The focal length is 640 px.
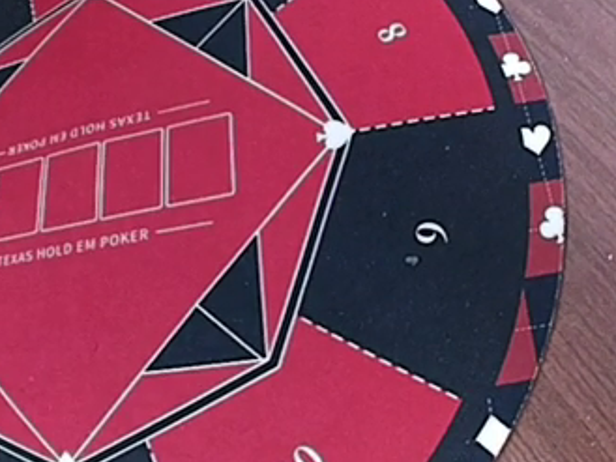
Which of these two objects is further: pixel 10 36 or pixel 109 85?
pixel 10 36

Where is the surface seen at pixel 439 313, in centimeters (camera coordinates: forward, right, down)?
(25.8, 5.4, 3.4)

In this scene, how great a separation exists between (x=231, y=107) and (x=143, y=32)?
8.4 cm

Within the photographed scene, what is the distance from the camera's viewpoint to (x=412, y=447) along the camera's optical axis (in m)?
0.241

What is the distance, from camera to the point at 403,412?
0.810 ft

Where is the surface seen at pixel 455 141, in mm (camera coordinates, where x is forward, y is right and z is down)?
(284, 67, -41)

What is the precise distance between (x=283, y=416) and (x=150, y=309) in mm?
80

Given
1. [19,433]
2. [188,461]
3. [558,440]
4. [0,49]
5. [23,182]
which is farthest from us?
[0,49]

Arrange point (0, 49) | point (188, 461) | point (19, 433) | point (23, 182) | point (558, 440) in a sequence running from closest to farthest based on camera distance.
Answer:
1. point (558, 440)
2. point (188, 461)
3. point (19, 433)
4. point (23, 182)
5. point (0, 49)

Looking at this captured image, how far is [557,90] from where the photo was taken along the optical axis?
28.4 centimetres

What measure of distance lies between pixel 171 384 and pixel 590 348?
0.180m

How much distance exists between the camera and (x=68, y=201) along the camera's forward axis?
319 millimetres

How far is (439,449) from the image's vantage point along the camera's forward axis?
9.38 inches

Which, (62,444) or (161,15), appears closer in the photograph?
(62,444)

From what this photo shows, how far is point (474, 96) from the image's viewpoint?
0.951ft

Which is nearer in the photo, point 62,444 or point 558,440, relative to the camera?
point 558,440

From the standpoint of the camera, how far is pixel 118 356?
0.925 ft

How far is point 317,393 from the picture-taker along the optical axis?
25.7 cm

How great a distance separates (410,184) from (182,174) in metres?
0.111

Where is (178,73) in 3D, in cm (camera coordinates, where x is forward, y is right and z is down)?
(33.2, -7.0, -8.5)

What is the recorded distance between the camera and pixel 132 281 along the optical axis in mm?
294

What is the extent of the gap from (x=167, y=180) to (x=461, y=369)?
166mm

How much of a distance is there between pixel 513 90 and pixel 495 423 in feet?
0.503
